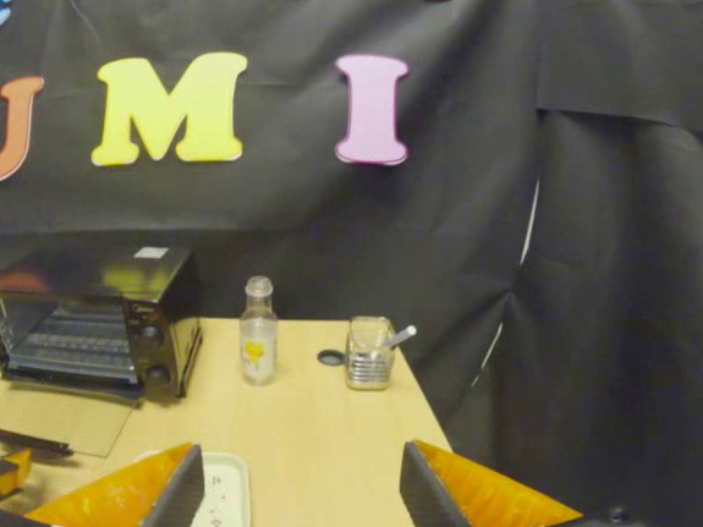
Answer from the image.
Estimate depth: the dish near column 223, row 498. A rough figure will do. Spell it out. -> thirty-five centimetres
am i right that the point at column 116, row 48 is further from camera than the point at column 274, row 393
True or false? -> true
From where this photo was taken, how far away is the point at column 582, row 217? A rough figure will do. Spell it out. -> seventy-nine centimetres
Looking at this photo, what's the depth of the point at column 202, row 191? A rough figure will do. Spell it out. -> eighty-three centimetres
